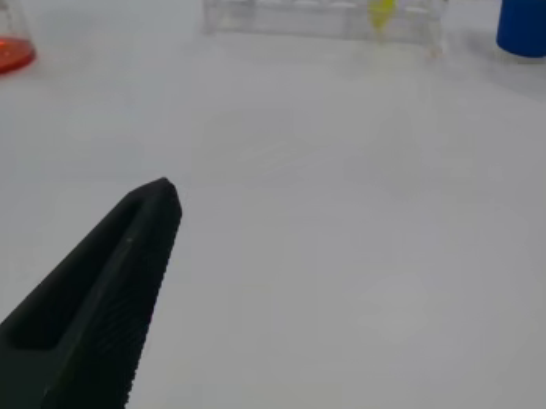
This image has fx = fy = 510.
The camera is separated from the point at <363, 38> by 20.5 inches.
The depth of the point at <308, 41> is 20.4 inches.
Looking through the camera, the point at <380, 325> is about 10.3 inches away.
